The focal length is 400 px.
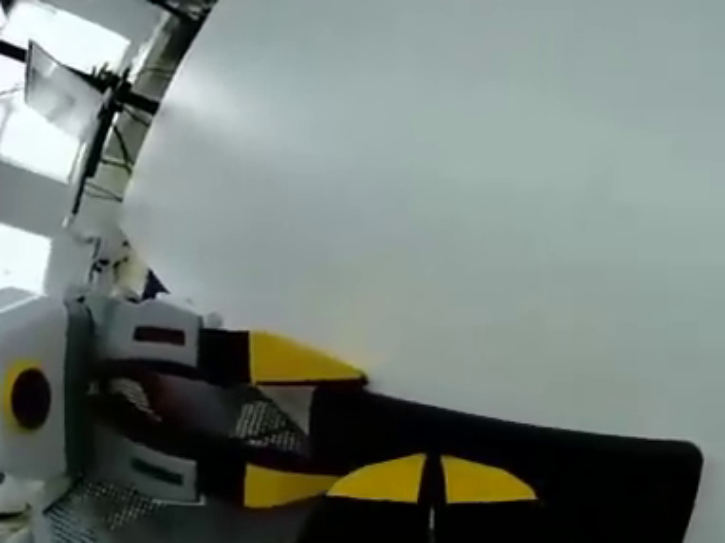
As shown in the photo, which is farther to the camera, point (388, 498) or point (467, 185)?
point (467, 185)

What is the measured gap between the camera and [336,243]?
210mm

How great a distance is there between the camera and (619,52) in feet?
0.397

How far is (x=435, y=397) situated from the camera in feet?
0.496

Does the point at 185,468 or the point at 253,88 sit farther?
the point at 253,88

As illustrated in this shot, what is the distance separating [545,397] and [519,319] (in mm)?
30

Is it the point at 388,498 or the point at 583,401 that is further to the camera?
the point at 583,401

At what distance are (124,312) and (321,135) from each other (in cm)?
15.9

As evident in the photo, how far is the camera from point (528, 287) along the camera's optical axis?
0.440 ft

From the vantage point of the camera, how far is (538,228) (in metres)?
0.136

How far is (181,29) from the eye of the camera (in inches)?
64.85

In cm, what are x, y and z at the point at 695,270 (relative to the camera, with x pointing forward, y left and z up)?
(9.3, -10.3, 0.0)

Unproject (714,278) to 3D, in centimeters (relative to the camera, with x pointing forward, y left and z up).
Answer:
(8.8, -10.8, -0.3)

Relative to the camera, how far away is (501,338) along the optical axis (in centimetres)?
13.7

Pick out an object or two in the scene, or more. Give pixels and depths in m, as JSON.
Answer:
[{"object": "remote", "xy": [541, 469], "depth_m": 0.097}, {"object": "table", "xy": [613, 120], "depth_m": 0.120}]

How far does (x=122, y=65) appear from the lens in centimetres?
275.2

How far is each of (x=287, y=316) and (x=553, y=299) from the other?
0.149 m

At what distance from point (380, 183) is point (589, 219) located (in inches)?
4.18
